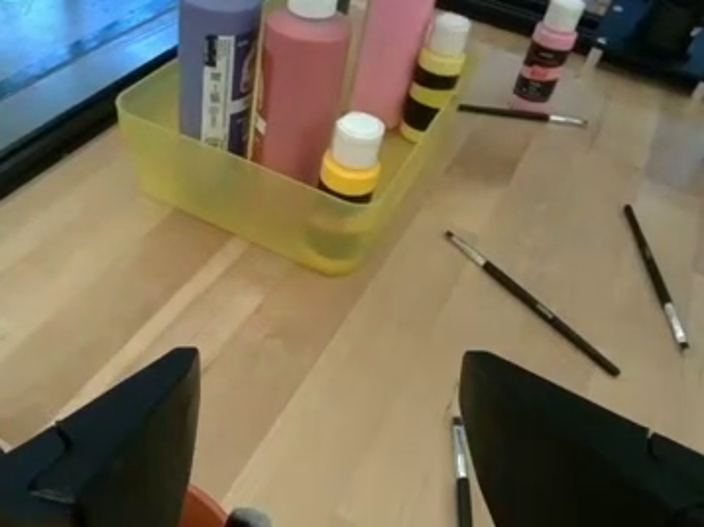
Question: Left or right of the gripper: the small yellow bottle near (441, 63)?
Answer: right

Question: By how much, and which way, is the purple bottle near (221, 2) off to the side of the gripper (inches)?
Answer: 1.5 to the left

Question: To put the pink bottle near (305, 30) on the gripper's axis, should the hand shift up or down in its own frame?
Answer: up

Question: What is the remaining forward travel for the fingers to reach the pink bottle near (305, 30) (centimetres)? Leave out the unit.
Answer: 26.9

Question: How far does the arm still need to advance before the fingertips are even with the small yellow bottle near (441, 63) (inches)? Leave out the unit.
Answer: 15.9

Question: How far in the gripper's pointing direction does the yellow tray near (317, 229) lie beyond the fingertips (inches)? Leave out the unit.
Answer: 10.6

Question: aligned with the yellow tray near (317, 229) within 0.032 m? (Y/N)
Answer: N

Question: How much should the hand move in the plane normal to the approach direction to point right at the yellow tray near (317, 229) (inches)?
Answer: 0.7 to the right, 2.1 down

